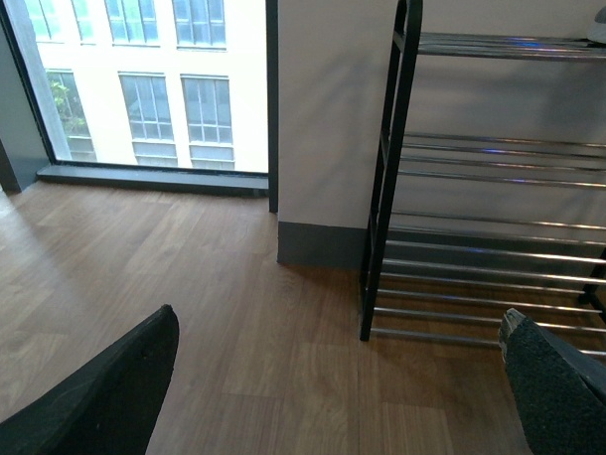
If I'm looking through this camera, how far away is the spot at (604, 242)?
It's about 82.0cm away.
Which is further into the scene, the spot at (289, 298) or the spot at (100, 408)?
the spot at (289, 298)
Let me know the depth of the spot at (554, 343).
The spot at (554, 343) sits about 8.2cm away.
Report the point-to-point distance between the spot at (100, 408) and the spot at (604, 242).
They're about 100.2cm apart.
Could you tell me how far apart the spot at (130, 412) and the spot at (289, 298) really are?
My estimate is 77.4cm.
